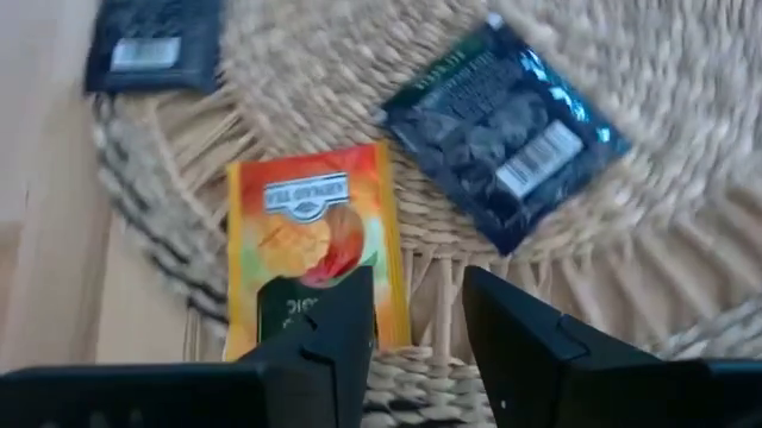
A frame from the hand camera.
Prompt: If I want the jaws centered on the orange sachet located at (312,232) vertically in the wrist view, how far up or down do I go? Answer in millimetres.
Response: 2 mm up relative to the gripper axis.

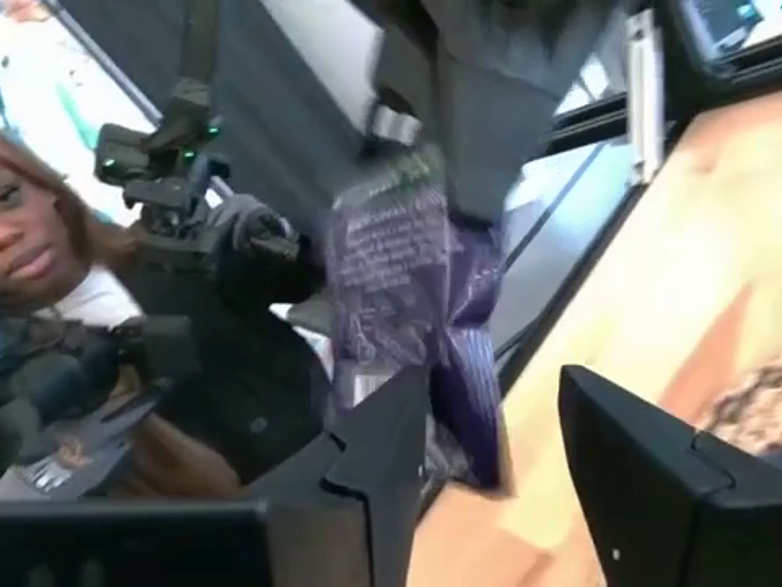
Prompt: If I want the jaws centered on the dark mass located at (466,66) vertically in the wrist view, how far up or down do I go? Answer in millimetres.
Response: 62 mm up relative to the gripper axis.

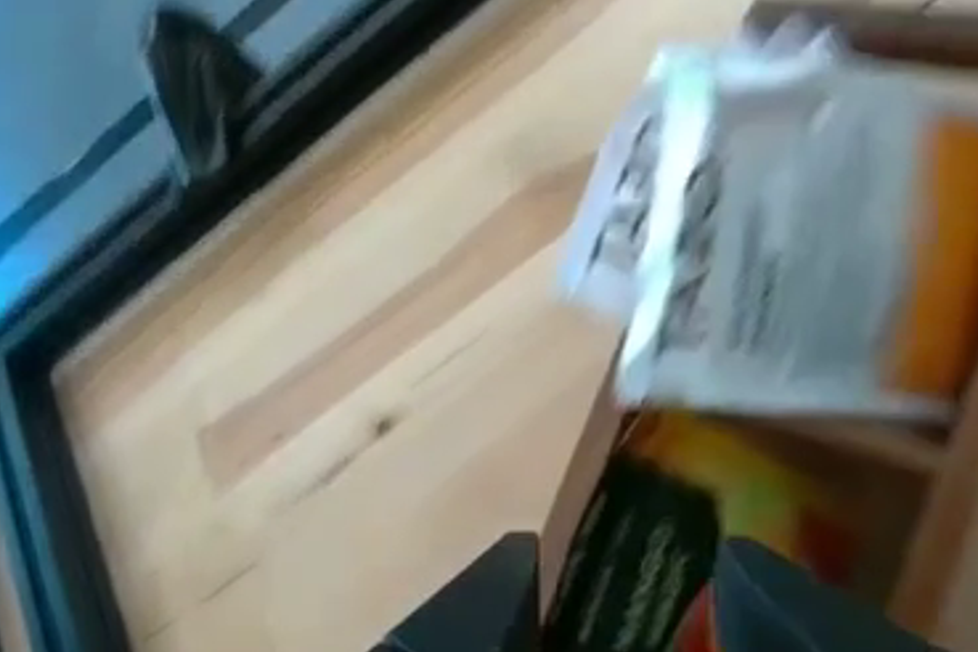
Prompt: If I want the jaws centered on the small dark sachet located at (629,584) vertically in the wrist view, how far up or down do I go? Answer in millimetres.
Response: 27 mm down relative to the gripper axis.

